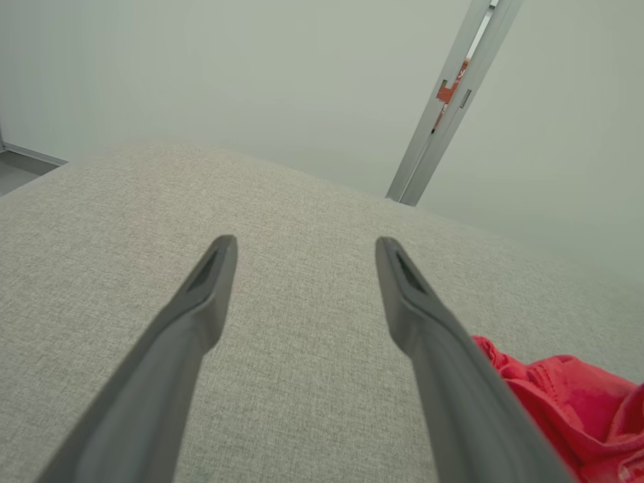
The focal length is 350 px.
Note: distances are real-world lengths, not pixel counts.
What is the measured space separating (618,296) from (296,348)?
1.398 ft

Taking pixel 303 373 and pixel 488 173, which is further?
pixel 488 173

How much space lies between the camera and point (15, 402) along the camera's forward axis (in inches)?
6.26

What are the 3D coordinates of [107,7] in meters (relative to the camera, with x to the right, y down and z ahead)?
(-0.434, -0.475, 0.637)

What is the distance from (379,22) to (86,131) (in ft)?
2.333

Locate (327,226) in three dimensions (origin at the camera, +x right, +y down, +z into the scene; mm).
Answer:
(5, -16, 355)

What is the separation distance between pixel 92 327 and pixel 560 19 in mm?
806

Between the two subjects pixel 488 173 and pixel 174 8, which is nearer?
pixel 174 8

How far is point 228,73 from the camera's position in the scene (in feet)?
2.265

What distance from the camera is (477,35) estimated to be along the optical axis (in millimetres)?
626

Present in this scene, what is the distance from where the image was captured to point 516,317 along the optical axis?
323 millimetres

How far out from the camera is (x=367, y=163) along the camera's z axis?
769 millimetres

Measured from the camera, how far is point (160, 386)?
0.062m

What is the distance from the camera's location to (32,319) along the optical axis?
19.2 cm

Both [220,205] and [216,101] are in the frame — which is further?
[216,101]

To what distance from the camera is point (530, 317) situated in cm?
33.0

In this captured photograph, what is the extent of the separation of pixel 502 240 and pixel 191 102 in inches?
25.83
